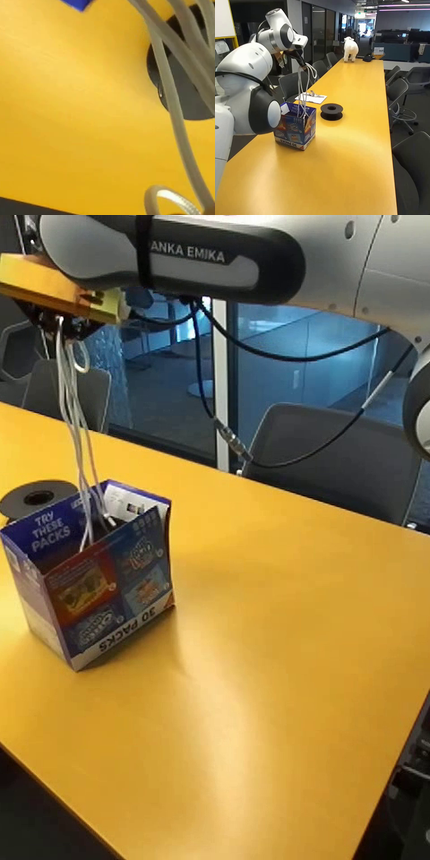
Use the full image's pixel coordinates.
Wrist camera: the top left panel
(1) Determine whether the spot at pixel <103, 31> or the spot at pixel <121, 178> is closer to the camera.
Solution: spot at pixel <103, 31>
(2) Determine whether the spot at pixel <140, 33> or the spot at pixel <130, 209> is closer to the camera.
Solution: spot at pixel <140, 33>
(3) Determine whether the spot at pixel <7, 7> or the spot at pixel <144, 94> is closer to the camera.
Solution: spot at pixel <7, 7>
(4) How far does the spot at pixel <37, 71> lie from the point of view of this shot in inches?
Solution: 26.9
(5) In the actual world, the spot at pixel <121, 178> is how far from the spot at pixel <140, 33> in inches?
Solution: 14.8
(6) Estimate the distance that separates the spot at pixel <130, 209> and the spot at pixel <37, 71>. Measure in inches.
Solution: 19.1
